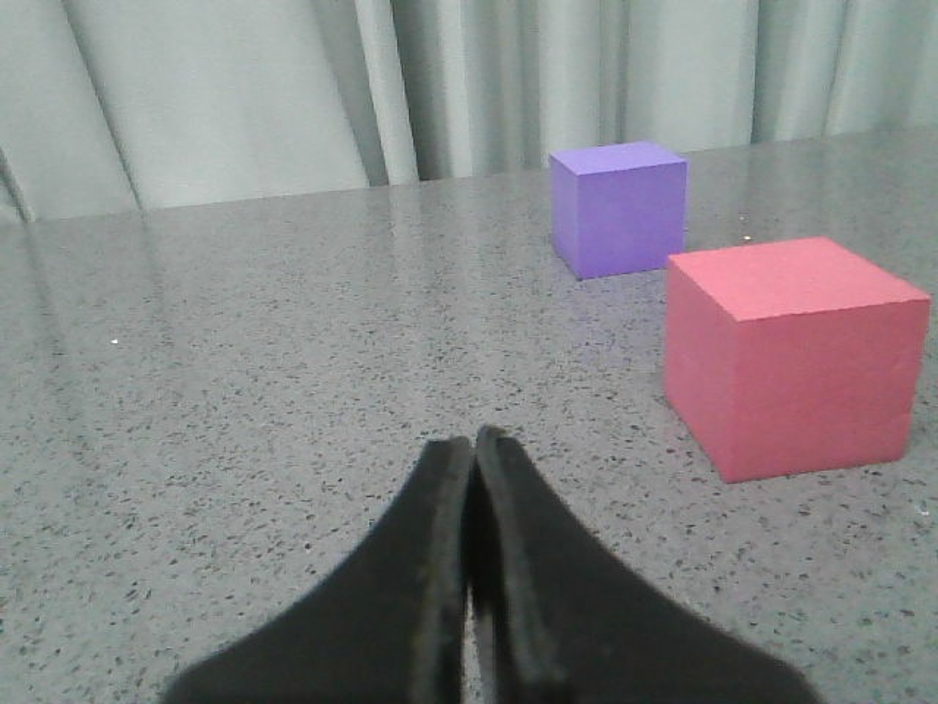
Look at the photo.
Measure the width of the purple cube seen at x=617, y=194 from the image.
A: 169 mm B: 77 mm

B

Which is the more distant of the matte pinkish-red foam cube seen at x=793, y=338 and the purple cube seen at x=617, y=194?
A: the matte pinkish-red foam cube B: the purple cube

B

